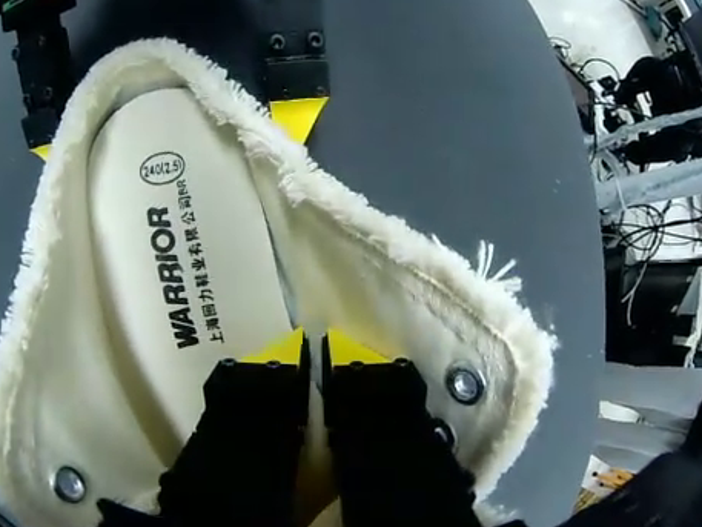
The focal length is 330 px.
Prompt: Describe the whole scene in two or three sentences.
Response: A cream shoe with frayed edges and metal eyelets lies open on a dark grey surface, showing an insole printed with WARRIOR and Chinese characters. Black grippers with yellow tips reach in from the top and bottom of the view. On the right, beyond the surface, there are tangled cables and dark equipment on a pale floor.

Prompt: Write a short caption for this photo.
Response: Black grippers with yellow tips work around a cream, frayed-edged shoe on a grey surface.

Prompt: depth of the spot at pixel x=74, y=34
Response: 3.7 in

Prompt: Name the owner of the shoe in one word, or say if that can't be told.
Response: Unknown

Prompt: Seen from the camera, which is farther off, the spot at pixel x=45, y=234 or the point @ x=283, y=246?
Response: the point @ x=283, y=246

